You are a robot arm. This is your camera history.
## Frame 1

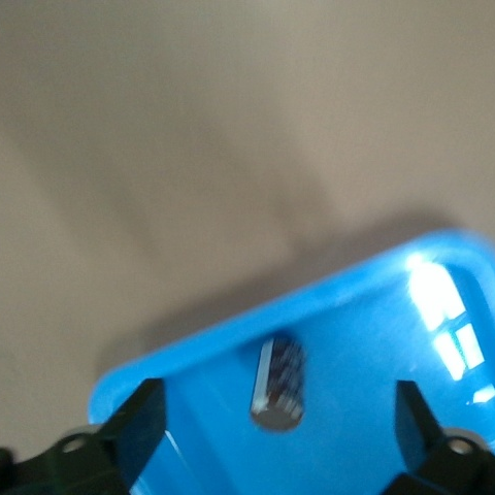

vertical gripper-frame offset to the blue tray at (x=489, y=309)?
up 0.026 meters
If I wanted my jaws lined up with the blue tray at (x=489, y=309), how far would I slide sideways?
right 0.110 meters
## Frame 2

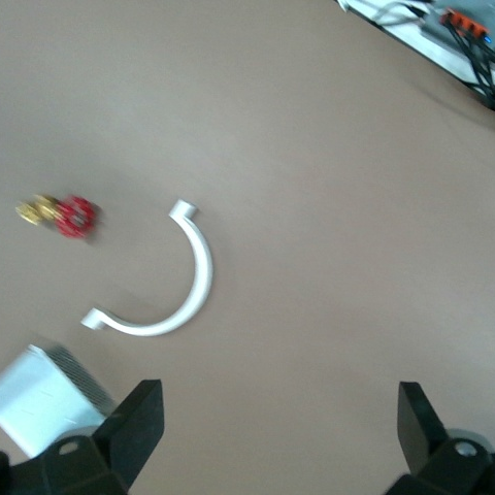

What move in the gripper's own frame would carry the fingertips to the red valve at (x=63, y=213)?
left 0.275 meters / up 0.081 meters / forward 0.310 meters
